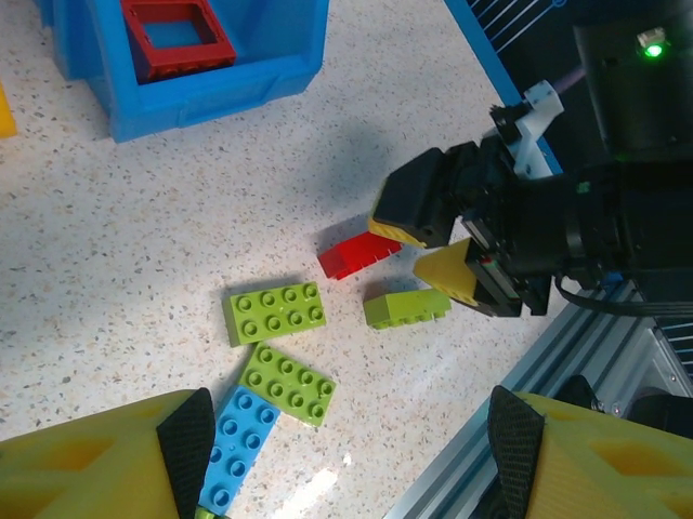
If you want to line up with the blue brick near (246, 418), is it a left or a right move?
left
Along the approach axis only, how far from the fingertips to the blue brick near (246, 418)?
about 11 cm
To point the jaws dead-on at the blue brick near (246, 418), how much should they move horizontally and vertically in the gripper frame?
left 6 cm, down 12 cm
